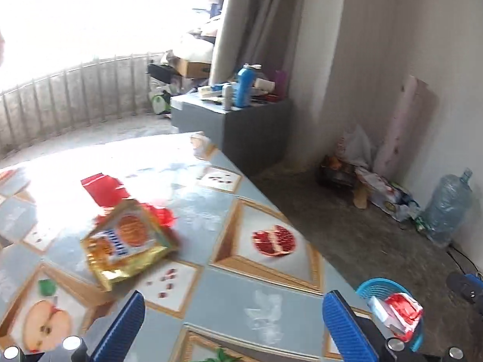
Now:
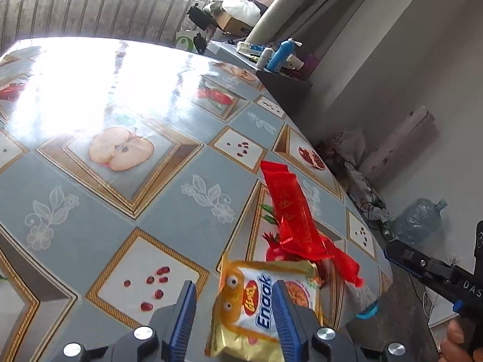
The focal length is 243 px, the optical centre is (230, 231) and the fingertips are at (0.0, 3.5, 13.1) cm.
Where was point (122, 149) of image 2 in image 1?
[47, 330]
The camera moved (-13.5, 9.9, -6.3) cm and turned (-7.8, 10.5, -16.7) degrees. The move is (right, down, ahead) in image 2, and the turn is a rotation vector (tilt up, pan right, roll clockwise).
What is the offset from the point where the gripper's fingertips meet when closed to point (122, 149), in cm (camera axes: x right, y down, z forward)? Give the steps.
In image 1: (47, 330)
Lens distortion: too large to triangulate
Estimated depth ≈ 21.5 cm
Right of the camera ≈ -10.8 cm
Down from the camera ≈ -8.2 cm
From the fingertips = (right, down, depth) − fingertips = (-10.8, -8.2, 21.5) − (0.0, 3.5, 13.1) = (-10.8, -11.7, 8.4) cm
Would the fingertips close on that exact spot? no
